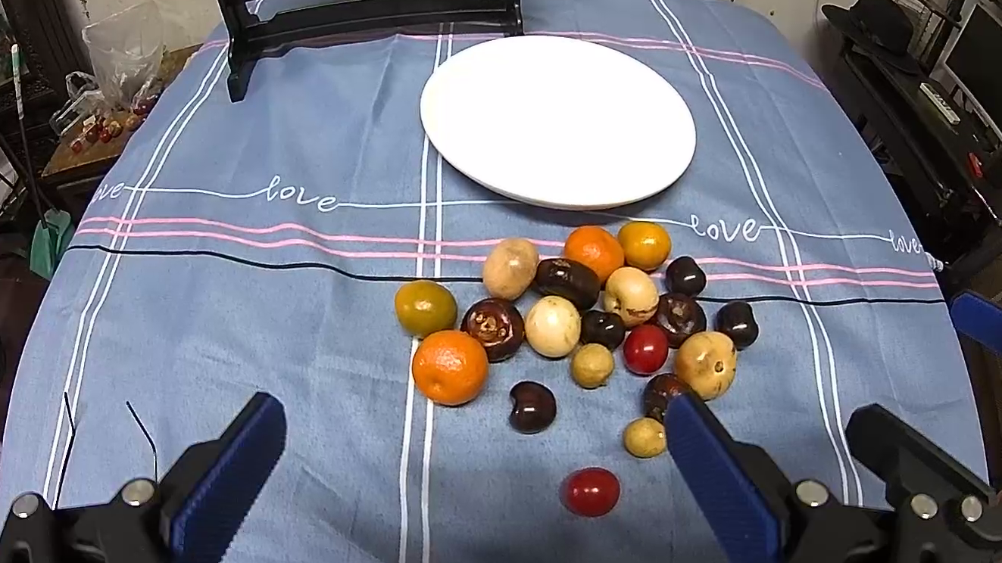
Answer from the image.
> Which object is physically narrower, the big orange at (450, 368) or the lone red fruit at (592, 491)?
the lone red fruit
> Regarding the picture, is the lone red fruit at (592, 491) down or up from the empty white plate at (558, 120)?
down
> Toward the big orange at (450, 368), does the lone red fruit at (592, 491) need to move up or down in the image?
up
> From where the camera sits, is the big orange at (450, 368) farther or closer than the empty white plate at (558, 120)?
closer
